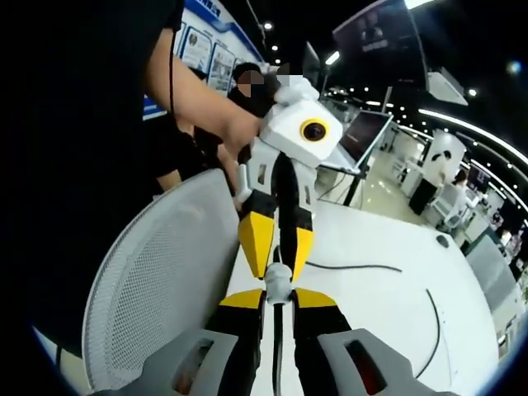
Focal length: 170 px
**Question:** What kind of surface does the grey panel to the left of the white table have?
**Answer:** A fine mesh of small holes

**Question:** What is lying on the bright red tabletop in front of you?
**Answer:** The tabletop is white, not red, and there are dark cables lying on it.

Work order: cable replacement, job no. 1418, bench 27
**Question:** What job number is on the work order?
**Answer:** 1418

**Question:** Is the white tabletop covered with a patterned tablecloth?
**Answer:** No, the tabletop is bare.

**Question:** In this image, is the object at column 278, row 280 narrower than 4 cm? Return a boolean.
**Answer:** True

